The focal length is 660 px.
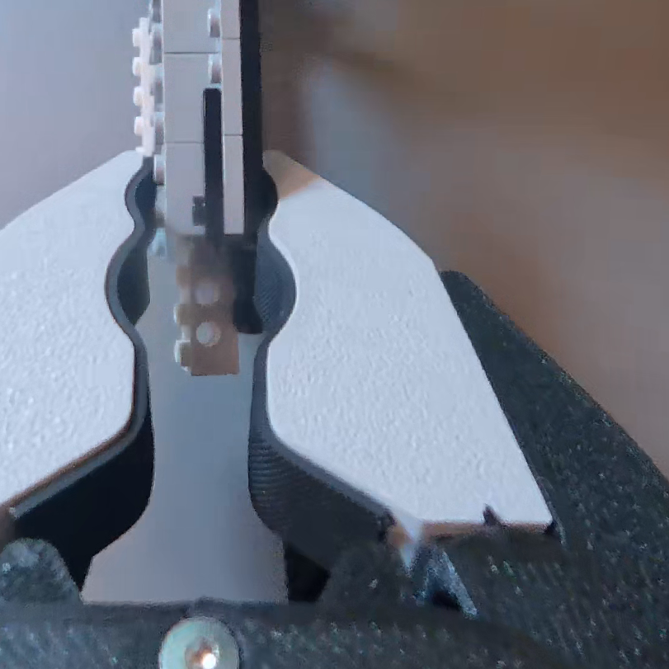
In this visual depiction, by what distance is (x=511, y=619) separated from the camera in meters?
0.066

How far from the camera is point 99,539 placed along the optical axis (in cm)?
7.6

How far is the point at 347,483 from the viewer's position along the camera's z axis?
0.072 meters

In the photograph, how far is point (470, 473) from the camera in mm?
76

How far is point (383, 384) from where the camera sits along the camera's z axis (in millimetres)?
83

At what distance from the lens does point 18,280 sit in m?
0.086

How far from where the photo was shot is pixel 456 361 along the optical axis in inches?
3.44

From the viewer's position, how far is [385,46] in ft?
0.582

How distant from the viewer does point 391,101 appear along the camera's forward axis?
178 mm
